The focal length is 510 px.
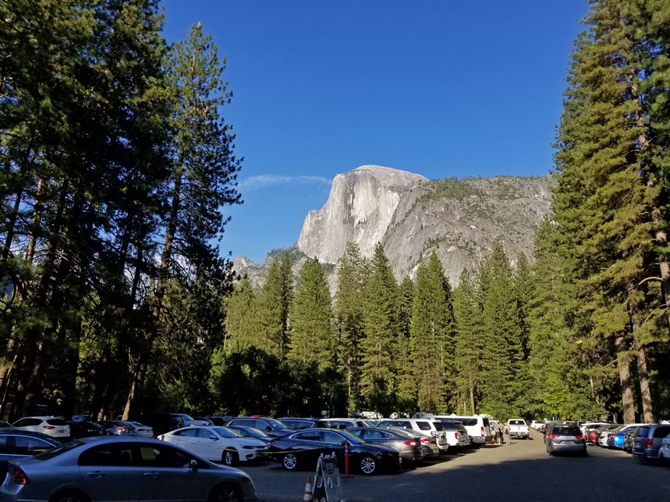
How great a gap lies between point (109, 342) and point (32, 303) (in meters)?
3.17

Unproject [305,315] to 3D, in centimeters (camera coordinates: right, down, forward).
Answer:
(-372, 833, 6598)

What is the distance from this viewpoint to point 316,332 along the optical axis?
212 ft

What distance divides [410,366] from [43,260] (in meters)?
59.4

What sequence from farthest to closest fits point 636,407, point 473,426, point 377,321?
point 377,321 > point 636,407 > point 473,426

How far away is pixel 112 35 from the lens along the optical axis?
19186 mm

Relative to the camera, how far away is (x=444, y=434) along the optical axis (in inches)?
929

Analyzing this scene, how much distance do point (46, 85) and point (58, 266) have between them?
20.7 ft

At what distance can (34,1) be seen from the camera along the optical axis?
14.8 m

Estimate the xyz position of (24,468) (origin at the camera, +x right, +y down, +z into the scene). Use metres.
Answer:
(-4.55, 3.18, 7.59)

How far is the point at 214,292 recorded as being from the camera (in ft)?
98.9

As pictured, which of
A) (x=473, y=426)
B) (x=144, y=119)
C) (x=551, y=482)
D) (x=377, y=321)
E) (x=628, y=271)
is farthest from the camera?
(x=377, y=321)

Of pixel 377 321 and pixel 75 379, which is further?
pixel 377 321

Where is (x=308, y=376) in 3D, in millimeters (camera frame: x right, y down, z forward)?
(-2340, 11292, 46179)

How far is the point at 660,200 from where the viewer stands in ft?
82.4

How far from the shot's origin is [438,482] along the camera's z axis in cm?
1368

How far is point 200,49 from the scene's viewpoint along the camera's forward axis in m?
30.3

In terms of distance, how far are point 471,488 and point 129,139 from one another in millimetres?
15995

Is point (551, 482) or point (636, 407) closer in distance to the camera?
point (551, 482)

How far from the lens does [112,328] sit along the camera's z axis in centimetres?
1848

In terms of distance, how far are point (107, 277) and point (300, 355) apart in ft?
160

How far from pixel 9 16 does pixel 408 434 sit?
18.7m

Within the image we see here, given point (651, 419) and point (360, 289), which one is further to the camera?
point (360, 289)
